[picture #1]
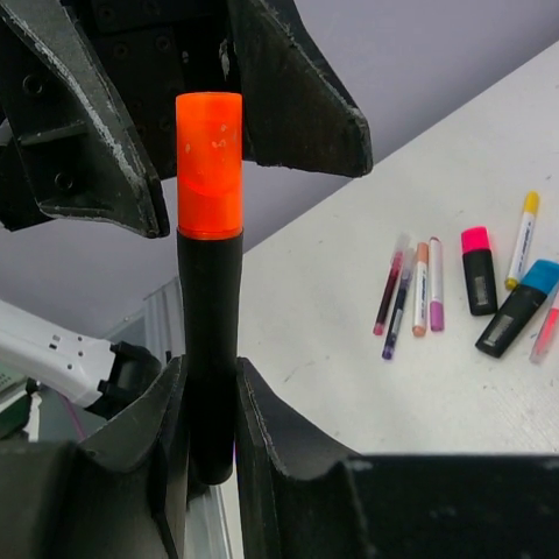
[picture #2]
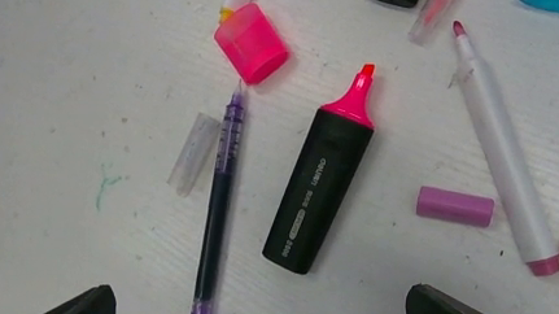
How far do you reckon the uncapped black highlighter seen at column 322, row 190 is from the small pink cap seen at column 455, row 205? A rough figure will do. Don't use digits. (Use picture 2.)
six centimetres
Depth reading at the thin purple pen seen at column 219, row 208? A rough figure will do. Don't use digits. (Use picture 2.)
twenty-five centimetres
